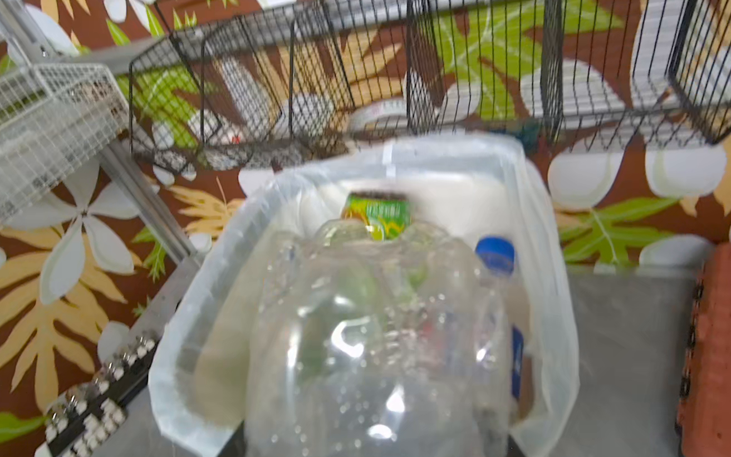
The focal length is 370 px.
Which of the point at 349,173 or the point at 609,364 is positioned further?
the point at 609,364

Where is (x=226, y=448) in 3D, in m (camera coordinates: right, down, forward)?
(-0.030, 0.044, 0.081)

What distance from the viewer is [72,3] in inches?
20.20

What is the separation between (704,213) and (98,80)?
0.834 metres

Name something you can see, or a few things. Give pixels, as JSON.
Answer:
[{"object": "clear bottle", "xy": [374, 338]}]

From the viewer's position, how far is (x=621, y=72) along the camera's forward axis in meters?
0.398

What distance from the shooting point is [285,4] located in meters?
0.405

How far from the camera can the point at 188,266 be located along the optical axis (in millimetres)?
799

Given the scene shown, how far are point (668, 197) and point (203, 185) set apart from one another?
727 mm

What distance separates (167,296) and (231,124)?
37.1cm

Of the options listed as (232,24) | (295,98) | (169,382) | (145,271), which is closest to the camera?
(169,382)

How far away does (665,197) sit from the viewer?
1.565 feet

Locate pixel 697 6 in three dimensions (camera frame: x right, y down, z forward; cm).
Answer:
(30.8, -19.2, 34.4)

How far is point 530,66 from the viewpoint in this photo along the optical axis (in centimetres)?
41.9

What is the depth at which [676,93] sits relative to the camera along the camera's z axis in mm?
371

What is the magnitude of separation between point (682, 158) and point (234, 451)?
0.552m

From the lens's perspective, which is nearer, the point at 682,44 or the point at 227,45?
the point at 682,44

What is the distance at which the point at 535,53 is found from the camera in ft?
1.343
